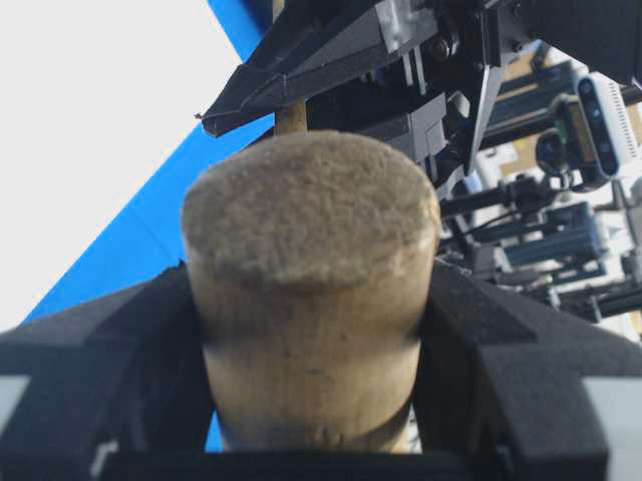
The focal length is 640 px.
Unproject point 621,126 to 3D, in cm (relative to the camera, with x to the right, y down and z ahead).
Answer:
(22.1, -8.5, 48.3)

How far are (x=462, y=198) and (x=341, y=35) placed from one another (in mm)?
585

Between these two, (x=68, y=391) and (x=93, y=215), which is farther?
(x=93, y=215)

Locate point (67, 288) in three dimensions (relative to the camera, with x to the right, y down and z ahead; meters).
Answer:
(-0.136, 0.025, 0.359)

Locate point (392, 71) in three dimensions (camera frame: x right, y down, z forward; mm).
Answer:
(30, -68, 263)

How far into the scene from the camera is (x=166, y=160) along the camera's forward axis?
448 millimetres

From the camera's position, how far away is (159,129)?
0.448 meters

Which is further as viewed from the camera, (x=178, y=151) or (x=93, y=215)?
(x=178, y=151)

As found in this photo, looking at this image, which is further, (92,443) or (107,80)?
(107,80)

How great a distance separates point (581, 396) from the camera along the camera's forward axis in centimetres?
9.4

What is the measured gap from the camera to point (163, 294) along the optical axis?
0.125 metres

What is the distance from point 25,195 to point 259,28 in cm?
31.0

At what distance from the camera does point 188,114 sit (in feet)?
1.567

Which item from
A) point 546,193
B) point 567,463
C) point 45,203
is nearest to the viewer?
point 567,463

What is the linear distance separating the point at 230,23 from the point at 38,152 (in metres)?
0.245

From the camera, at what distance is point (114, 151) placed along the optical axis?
0.409m

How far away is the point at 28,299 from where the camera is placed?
0.334 meters

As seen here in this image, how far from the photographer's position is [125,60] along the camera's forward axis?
1.425ft

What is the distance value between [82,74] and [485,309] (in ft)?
1.151

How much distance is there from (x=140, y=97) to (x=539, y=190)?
46.7cm

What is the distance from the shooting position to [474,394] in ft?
0.340

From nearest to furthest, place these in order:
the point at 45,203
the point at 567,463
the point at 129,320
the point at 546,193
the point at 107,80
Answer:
the point at 567,463, the point at 129,320, the point at 45,203, the point at 107,80, the point at 546,193

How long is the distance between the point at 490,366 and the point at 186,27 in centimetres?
45.3
